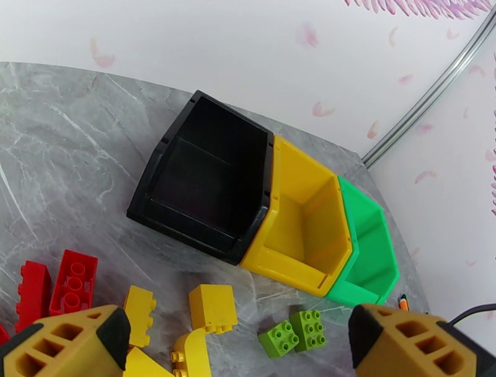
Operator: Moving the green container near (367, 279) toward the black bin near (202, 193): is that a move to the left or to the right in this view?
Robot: left
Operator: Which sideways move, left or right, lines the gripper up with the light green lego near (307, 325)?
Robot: right
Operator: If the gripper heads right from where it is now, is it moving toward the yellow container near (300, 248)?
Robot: yes
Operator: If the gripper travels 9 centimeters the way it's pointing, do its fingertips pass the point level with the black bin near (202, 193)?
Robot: no
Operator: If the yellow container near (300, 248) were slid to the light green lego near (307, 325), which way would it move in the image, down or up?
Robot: down
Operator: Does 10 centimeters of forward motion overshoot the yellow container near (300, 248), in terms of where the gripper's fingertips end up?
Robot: no
